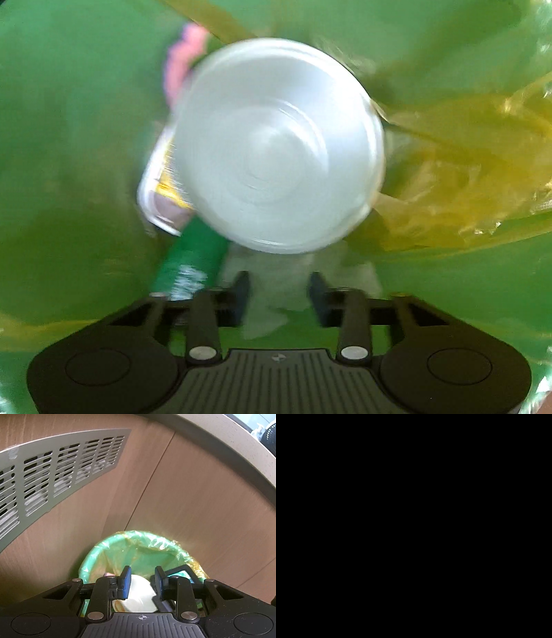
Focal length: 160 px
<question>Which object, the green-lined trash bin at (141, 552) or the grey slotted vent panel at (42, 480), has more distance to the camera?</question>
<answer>green-lined trash bin</answer>
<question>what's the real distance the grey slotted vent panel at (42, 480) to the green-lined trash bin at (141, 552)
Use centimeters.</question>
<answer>31.6</answer>
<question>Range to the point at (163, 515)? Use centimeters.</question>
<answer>38.3</answer>
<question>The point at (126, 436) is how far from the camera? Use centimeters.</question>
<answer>21.5</answer>
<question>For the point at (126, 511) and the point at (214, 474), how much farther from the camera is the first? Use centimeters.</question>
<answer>10.9</answer>
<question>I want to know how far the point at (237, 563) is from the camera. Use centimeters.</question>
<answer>38.7</answer>
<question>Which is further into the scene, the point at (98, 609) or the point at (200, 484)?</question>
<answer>point at (200, 484)</answer>
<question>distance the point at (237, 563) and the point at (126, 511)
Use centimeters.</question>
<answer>35.3</answer>
